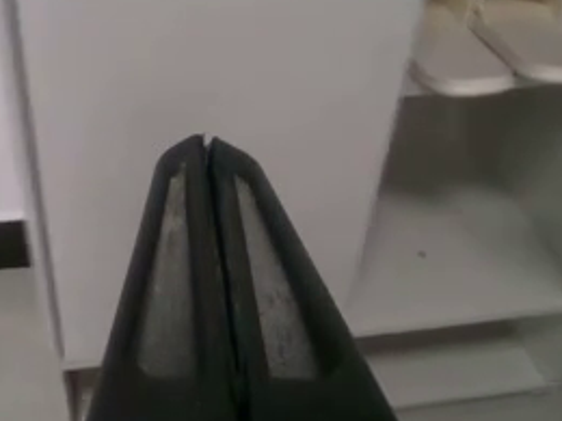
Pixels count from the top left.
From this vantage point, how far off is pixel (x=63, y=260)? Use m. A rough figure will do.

0.38 m

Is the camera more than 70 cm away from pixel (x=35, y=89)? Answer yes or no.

No

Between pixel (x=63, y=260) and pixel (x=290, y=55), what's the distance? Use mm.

166 mm

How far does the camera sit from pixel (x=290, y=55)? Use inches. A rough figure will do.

13 in

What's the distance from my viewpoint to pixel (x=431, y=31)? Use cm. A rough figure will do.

49 cm

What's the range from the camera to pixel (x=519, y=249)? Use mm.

582 mm

